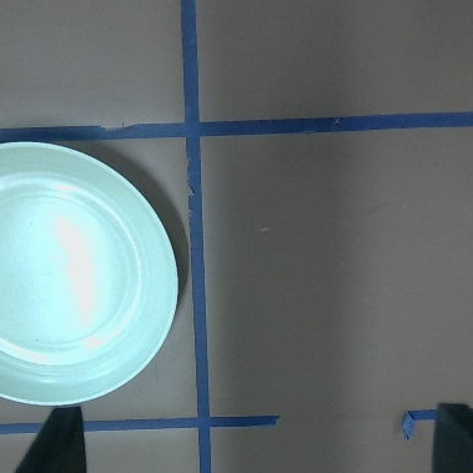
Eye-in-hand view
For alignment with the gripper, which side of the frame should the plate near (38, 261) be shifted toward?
right
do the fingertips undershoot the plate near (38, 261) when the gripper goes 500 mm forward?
no
